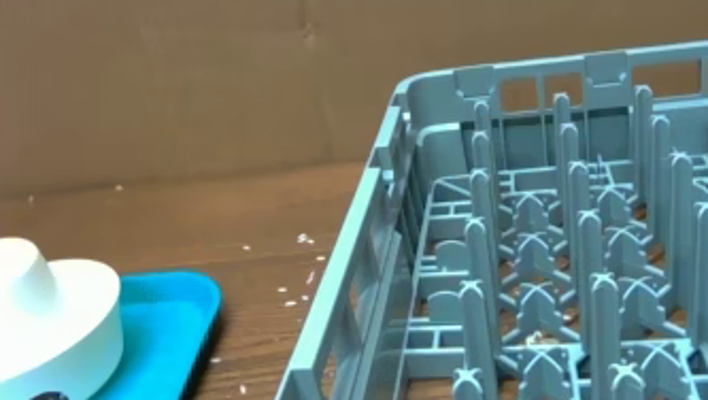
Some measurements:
What's the depth to the point at column 160, row 245, in centimetres? Format: JSON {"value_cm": 57.1}
What's the depth to the point at column 704, row 245, in centimetres? Format: JSON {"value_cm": 31.4}
What's the depth to the point at column 149, row 132, in centimetres? Format: JSON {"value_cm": 67.1}
What's the depth to the point at column 647, row 177, in centimetres? Format: JSON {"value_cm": 46.0}
What's the depth to the point at column 696, row 109, in centimetres? Format: JSON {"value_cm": 47.2}
What's the depth to the point at column 200, row 345, in centimetres? Format: JSON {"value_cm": 41.6}
